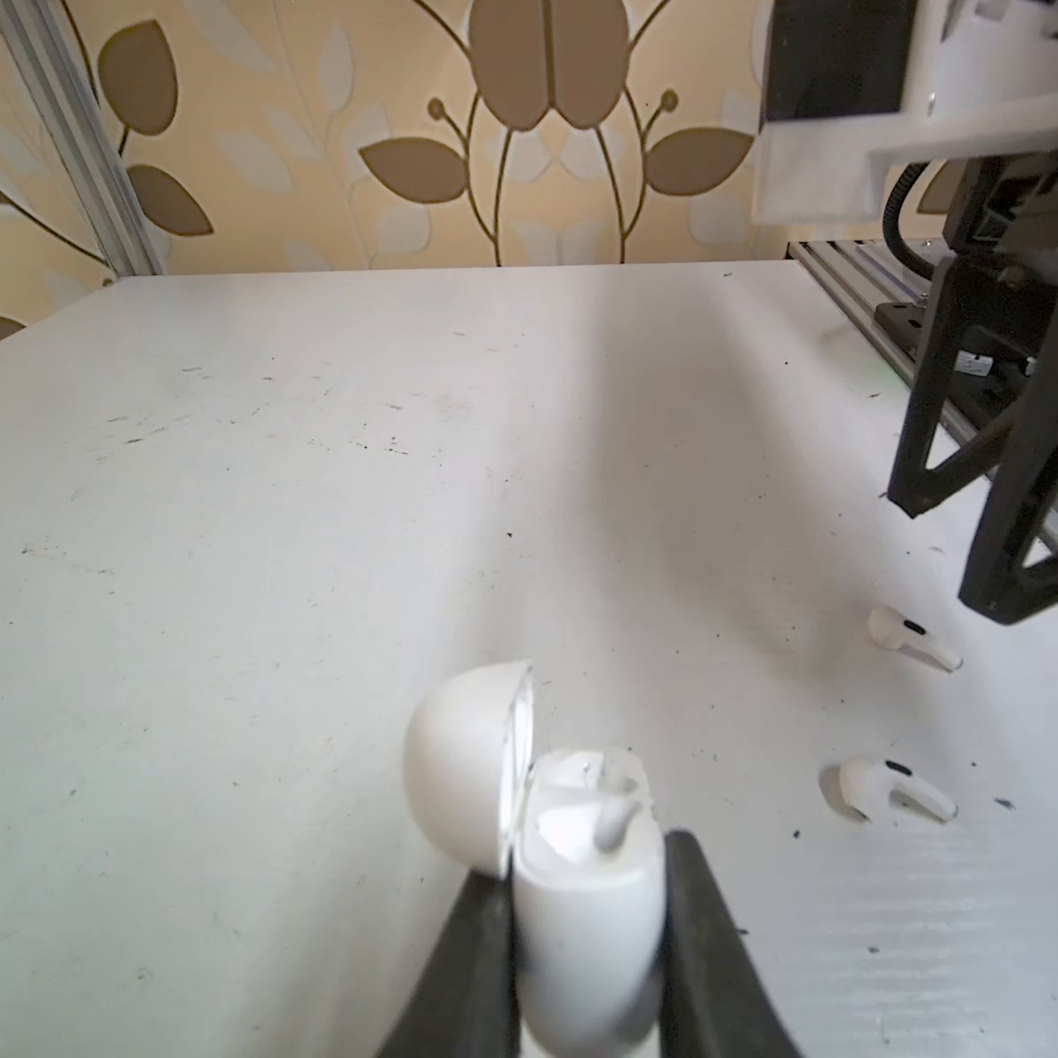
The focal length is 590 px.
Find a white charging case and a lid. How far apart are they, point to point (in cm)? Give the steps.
White charging case: at (549, 824), depth ≈ 7.7 cm
Lid: at (473, 721), depth ≈ 8.5 cm
Difference across the image ≈ 1.5 cm
Depth difference = 8.5 − 7.7 = 0.8 cm
Straight-line distance = √(difference across the image² + depth difference²) = √(1.5² + 0.8²) = 1.7 cm
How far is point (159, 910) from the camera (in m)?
0.164
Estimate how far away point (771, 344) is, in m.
0.442
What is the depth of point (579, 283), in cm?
55.6
